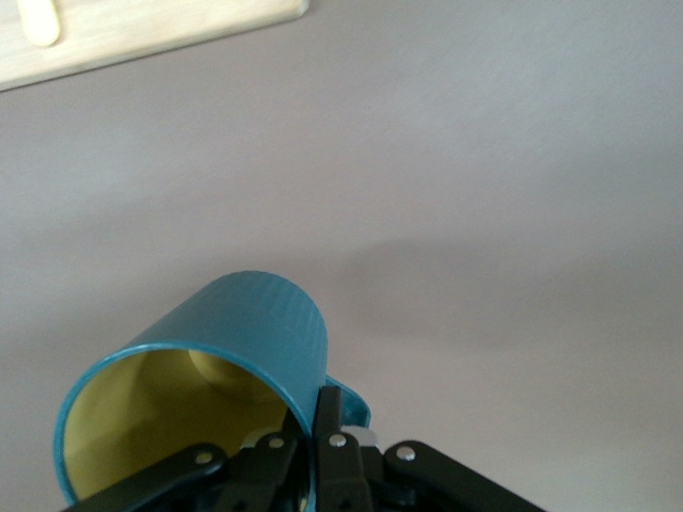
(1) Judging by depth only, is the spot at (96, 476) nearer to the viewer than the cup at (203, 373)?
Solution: yes
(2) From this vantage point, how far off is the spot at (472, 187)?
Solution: around 0.31 m
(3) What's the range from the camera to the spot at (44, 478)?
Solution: around 0.38 m
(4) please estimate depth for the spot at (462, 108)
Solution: around 0.30 m
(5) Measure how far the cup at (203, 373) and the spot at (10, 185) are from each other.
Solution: around 0.25 m
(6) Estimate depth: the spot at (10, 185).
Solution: around 0.33 m
